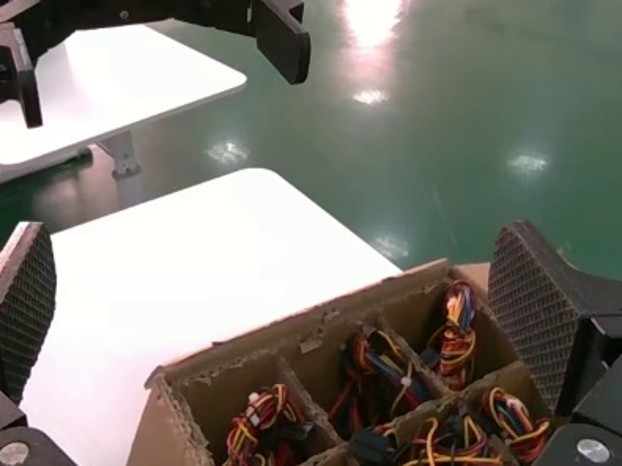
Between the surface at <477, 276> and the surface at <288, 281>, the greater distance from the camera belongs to the surface at <288, 281>.
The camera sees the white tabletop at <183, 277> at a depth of 95.0 cm.
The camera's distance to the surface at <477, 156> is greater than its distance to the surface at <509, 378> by 208.4 cm.
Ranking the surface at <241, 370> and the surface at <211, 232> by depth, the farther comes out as the surface at <211, 232>.
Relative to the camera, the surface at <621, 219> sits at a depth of 230.0 cm.
